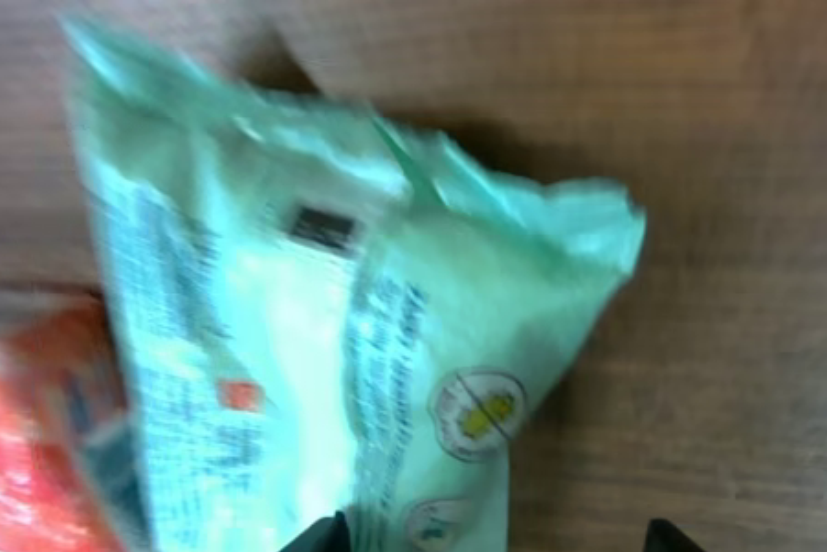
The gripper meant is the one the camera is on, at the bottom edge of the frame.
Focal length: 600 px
Query: In gripper-forward terms, how far away is the package @ [30, 529] from the tips?
Result: 0.018 meters
Query: In this wrist-cam shot, is the package @ [30, 529] on the left or the right side of the fingers?
1) right 2) left
Result: 2
